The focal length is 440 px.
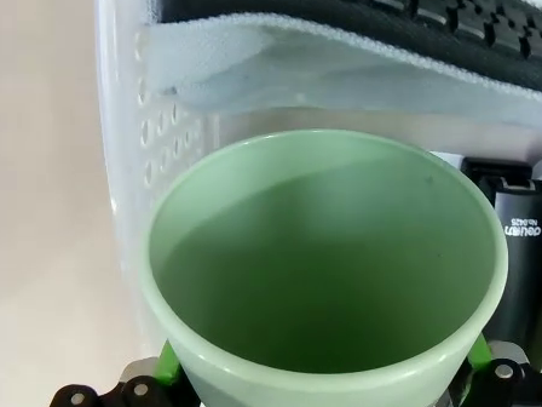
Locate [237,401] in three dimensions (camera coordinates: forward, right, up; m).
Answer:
(0.085, -0.007, -0.041)

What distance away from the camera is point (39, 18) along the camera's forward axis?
0.541 ft

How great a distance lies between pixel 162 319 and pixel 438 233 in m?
0.08

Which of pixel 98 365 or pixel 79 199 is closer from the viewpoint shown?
pixel 79 199

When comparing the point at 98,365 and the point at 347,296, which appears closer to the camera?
the point at 347,296

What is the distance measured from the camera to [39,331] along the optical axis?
0.25 metres

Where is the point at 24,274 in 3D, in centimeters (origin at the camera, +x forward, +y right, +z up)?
(22.7, -14.4, -4.3)

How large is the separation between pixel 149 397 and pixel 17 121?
155mm

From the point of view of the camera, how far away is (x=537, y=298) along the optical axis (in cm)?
16.7

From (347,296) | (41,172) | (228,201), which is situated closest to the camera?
(228,201)

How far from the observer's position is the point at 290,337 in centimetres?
17.0

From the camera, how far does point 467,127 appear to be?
0.17m

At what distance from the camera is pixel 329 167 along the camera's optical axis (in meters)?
0.13

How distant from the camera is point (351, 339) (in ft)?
0.55

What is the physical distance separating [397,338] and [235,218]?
71mm

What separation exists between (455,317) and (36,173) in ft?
0.64

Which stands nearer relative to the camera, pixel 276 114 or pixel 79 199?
pixel 276 114

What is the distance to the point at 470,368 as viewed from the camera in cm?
10.4

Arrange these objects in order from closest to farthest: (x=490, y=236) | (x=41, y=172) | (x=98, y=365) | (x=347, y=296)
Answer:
(x=490, y=236), (x=347, y=296), (x=41, y=172), (x=98, y=365)

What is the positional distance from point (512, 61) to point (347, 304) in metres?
0.11

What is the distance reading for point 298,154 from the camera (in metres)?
0.13

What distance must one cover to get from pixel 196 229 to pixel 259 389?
0.183 ft

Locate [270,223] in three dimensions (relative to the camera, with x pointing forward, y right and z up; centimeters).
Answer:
(14.1, 0.0, -0.6)
